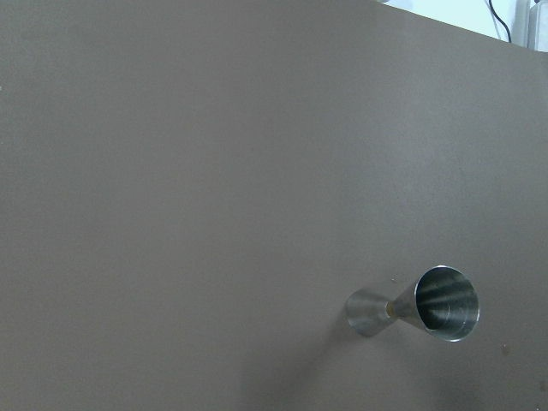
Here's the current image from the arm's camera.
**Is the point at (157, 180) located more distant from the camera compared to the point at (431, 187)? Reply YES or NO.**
NO

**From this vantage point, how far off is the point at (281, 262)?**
It's about 35.6 cm away.

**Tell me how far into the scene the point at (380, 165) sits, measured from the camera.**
It's roughly 40.9 cm from the lens.

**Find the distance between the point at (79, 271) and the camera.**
The camera is 31.7 cm from the point at (79, 271).

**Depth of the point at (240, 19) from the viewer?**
The depth is 42.3 cm.

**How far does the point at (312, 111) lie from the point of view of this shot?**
I'd estimate 41.0 cm.

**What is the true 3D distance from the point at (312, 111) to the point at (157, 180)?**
~17.0 cm

